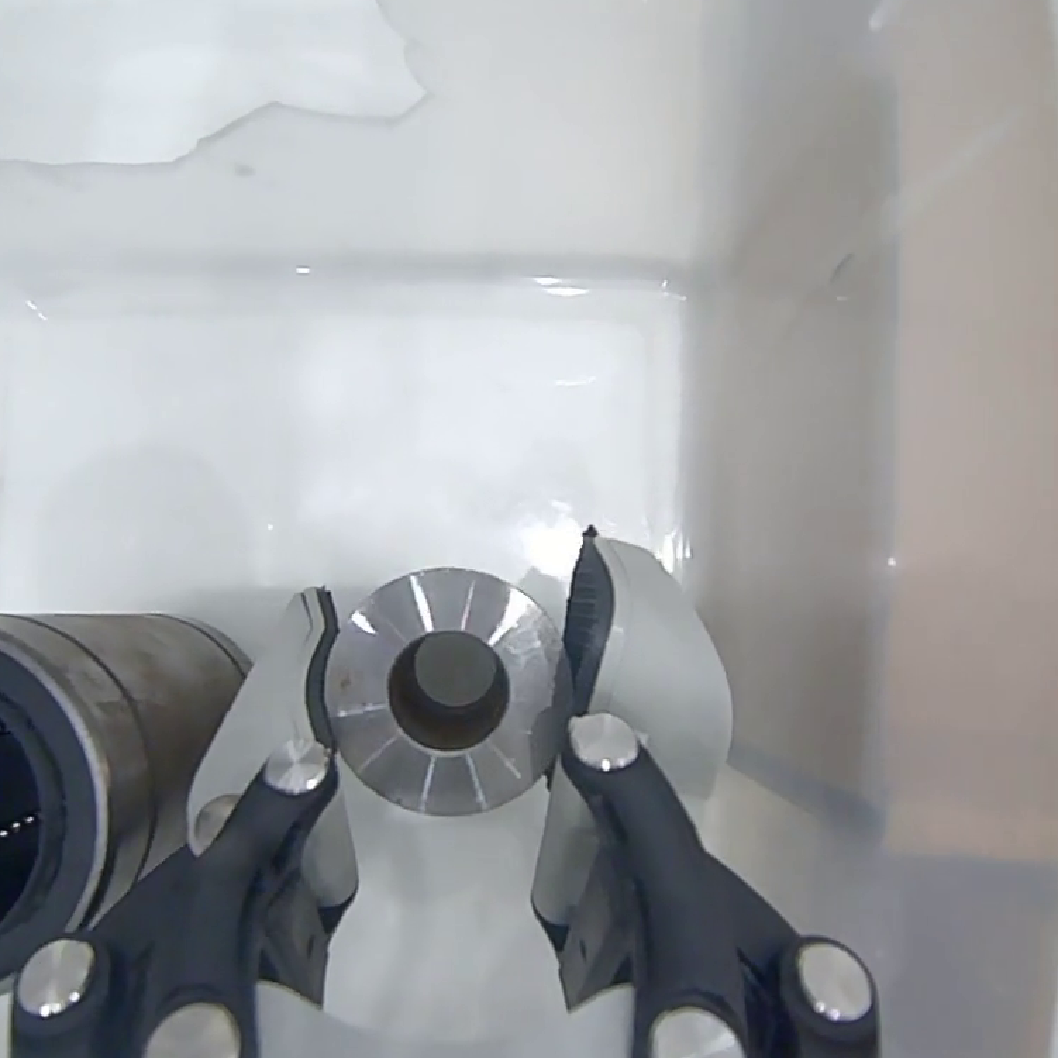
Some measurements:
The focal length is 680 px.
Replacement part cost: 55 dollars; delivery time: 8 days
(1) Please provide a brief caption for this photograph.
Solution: Robotic gripper around a round metal part
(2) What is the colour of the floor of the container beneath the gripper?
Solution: The floor of the container is white.
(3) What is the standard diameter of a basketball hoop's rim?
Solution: The standard inside diameter of a basketball hoop's rim is 18 inches, or approximately 46 centimetres.
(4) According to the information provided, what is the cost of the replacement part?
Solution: 55 dollars
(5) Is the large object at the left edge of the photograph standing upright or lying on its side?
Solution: Lying on its side
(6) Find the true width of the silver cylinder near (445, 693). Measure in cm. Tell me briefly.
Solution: About 3.8 centimeters across.
